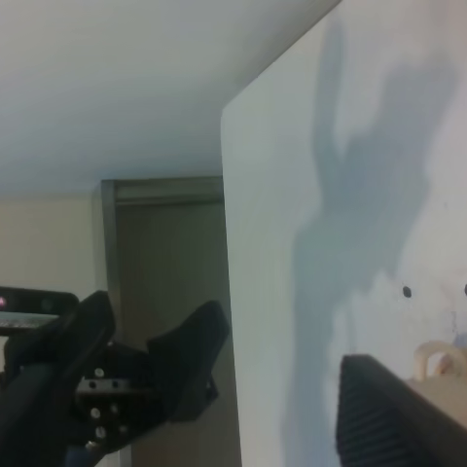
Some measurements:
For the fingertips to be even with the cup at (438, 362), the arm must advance 0.147 m.
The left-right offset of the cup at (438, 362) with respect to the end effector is 0.129 m to the right.
